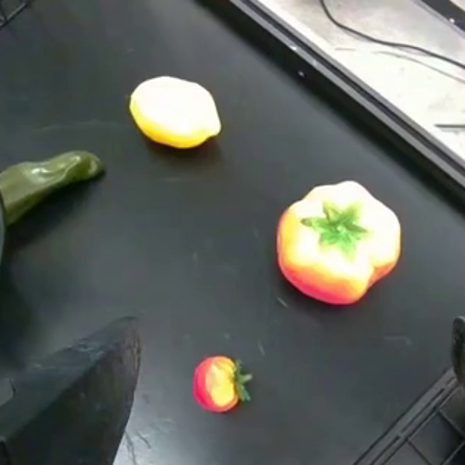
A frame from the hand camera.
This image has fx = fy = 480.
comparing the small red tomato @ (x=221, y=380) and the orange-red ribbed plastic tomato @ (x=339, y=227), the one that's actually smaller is the small red tomato.
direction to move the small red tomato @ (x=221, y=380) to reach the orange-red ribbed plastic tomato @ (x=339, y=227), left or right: right
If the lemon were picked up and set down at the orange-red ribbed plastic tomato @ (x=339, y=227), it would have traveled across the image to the right.
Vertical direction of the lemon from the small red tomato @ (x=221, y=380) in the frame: up
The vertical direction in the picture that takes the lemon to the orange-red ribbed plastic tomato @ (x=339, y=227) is down.
